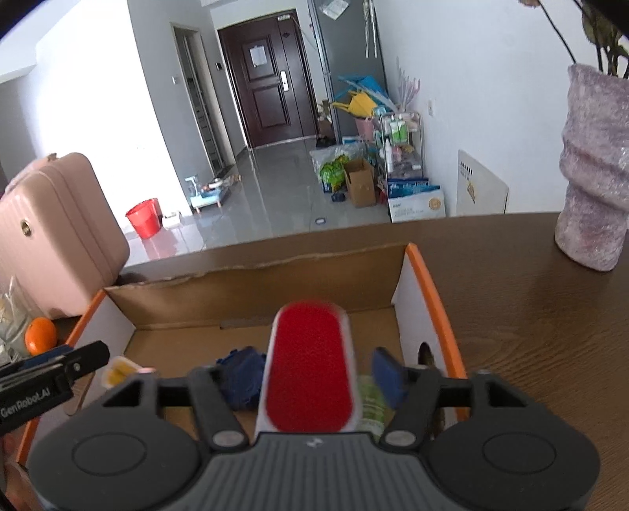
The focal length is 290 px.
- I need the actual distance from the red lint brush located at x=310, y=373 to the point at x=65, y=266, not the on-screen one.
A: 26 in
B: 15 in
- B
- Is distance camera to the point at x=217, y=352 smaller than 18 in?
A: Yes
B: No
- A
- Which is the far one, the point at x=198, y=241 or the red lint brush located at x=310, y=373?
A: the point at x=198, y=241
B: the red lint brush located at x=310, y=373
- A
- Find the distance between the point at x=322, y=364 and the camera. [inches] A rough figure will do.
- 5 in
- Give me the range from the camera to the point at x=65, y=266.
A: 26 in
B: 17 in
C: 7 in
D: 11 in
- D
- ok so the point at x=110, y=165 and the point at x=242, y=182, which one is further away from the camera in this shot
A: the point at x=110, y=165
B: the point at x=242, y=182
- B
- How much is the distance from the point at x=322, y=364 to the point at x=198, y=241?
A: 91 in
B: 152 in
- A
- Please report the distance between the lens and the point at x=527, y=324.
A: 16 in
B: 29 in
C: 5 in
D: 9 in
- D
